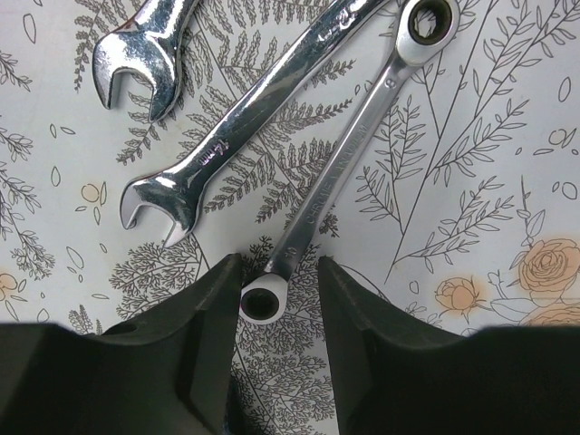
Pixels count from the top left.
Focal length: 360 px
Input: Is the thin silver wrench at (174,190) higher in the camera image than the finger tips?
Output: yes
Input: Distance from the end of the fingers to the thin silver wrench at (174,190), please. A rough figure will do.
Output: 5 cm
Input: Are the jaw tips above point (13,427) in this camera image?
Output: yes
